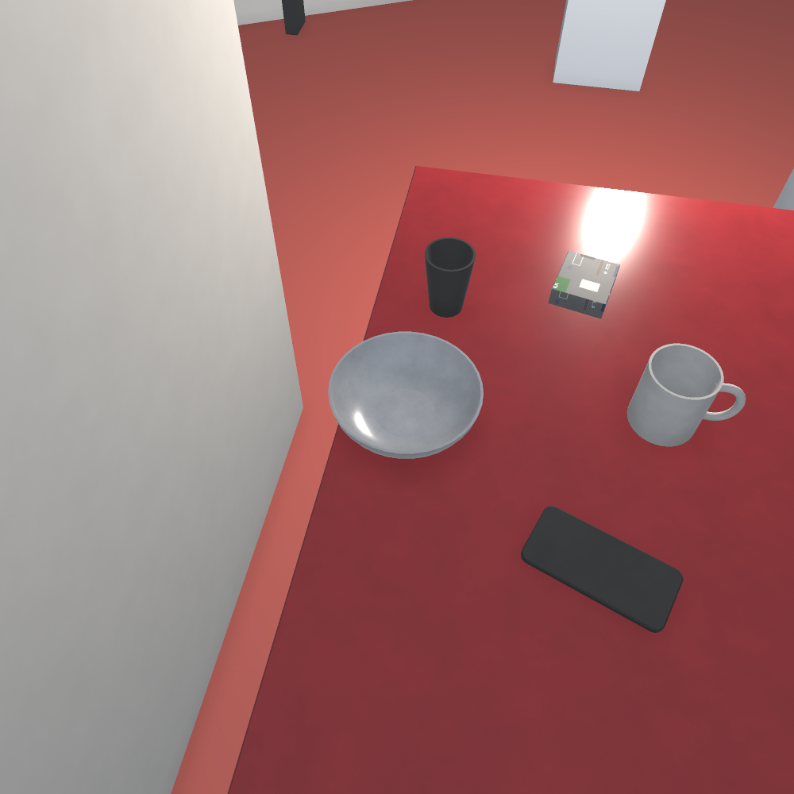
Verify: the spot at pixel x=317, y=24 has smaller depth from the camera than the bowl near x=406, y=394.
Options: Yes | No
No
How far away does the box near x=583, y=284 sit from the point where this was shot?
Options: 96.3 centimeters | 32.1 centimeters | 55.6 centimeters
96.3 centimeters
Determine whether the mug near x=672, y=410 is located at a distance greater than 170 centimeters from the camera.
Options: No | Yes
No
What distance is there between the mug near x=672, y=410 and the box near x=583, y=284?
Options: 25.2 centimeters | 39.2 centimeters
25.2 centimeters
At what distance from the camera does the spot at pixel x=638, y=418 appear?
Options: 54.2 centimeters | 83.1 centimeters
83.1 centimeters
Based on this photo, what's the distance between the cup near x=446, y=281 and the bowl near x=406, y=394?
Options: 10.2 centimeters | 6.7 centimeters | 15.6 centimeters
15.6 centimeters
